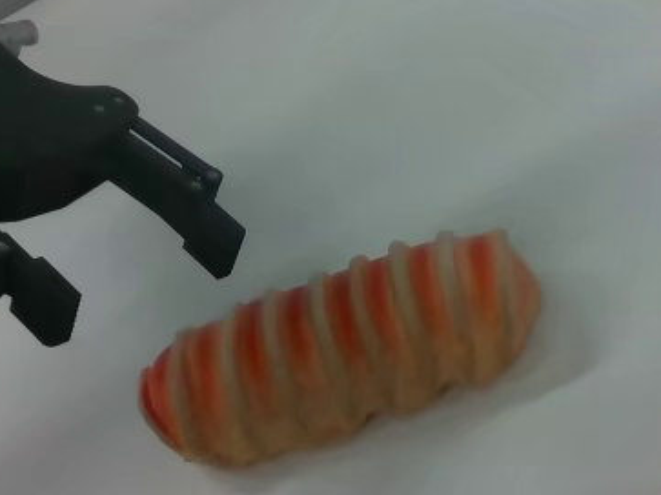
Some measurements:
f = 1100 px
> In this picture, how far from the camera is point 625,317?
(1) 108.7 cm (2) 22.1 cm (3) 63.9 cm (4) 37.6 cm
(4) 37.6 cm
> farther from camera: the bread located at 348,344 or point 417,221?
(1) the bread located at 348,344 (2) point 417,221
(2) point 417,221
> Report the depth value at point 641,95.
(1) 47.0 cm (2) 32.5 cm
(1) 47.0 cm
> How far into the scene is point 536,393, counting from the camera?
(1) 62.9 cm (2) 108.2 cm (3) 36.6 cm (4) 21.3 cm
(3) 36.6 cm
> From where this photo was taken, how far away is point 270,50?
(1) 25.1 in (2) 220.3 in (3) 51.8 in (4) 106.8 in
(1) 25.1 in
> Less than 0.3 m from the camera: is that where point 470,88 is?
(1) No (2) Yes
(1) No
